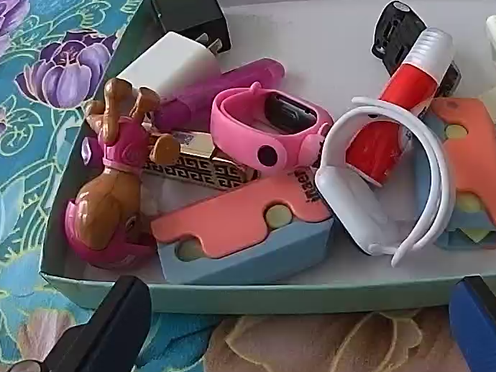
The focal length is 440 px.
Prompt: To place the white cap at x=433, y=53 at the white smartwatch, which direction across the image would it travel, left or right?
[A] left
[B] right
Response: [A] left

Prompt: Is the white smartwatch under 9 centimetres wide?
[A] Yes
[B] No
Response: [A] Yes

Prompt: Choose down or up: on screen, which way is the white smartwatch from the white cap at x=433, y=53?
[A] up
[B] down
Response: [B] down

